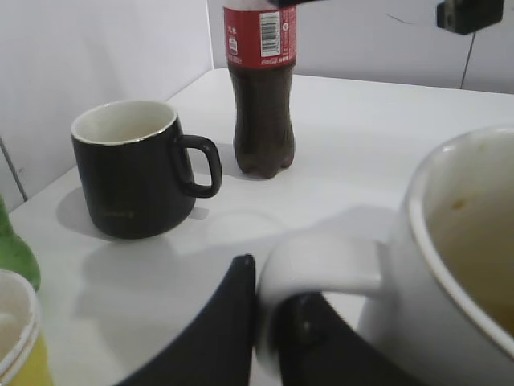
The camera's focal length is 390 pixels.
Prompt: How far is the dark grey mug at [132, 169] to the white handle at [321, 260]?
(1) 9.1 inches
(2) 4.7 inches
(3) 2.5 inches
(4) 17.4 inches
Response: 1

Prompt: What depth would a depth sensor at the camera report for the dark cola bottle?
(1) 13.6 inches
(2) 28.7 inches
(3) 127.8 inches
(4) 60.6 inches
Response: 1

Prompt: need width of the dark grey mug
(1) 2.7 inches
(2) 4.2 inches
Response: 2

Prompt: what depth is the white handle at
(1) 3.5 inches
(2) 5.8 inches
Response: 1

